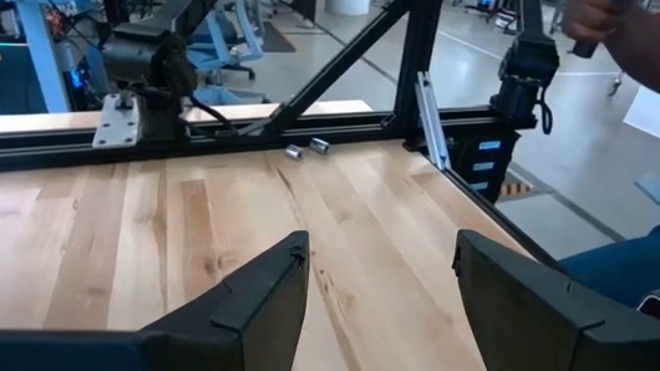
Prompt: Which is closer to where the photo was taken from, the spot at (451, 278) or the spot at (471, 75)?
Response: The spot at (451, 278).

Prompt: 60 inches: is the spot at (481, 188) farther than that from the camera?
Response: No.

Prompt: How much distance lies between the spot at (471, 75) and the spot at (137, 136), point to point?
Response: 128.7 inches.

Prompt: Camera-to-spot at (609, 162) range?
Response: 92.3 inches.

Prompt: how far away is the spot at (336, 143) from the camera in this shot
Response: 24.4 inches.

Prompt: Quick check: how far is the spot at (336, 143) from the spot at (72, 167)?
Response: 13.7 inches.

